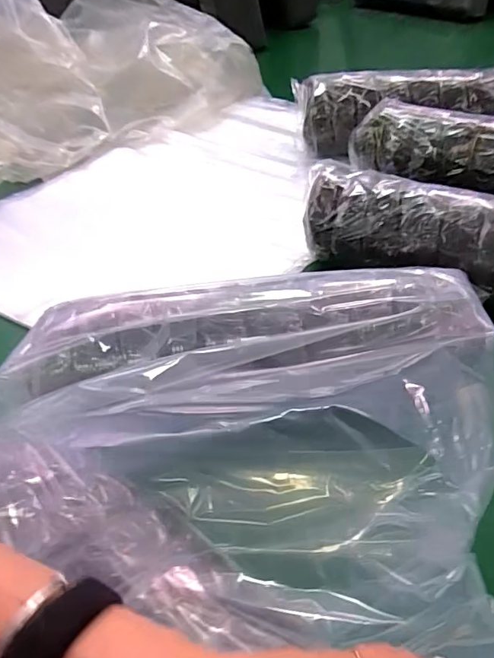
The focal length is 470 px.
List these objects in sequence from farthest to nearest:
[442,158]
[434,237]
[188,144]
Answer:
[188,144] → [442,158] → [434,237]

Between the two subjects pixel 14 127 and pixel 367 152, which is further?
pixel 14 127

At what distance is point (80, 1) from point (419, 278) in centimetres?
183.0

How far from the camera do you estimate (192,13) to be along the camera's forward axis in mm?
1842

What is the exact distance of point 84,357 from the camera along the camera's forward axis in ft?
2.304

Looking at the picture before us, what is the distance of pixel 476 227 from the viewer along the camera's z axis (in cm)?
78.7

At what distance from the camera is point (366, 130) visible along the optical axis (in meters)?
1.155

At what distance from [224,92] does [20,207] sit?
74.5 centimetres

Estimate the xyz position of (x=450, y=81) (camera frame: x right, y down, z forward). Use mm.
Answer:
(546, -638, 1261)

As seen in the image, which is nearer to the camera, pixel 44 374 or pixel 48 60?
pixel 44 374

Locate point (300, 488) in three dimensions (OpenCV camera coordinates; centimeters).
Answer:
(8.0, 23.2, 64.9)

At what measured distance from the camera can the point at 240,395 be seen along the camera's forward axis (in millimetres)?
636

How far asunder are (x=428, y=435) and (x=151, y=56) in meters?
1.669

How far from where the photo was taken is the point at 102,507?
1.673 ft

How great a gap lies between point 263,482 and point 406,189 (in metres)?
0.584

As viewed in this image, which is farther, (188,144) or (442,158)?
(188,144)

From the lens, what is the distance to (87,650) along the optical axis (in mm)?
223

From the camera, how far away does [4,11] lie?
5.634 ft

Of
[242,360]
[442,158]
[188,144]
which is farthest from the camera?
[188,144]

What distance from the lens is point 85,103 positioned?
164.2 centimetres

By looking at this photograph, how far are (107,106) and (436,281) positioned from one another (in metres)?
1.369

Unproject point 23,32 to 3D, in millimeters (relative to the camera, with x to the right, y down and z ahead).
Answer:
(-649, -885, 1719)

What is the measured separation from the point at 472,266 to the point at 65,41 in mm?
1527
